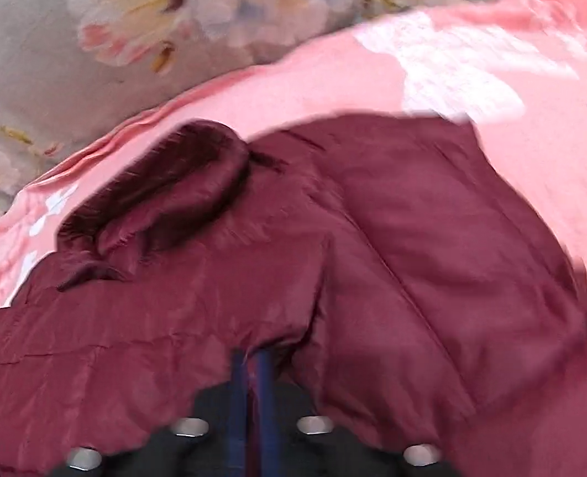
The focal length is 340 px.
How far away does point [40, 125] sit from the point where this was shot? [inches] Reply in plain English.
The range from the camera to point [40, 125] is 16.6 inches.
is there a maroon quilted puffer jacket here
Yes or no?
yes
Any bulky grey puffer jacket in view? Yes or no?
no
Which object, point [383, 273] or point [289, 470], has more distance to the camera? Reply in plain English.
Of point [383, 273] and point [289, 470], the camera is farther from point [383, 273].
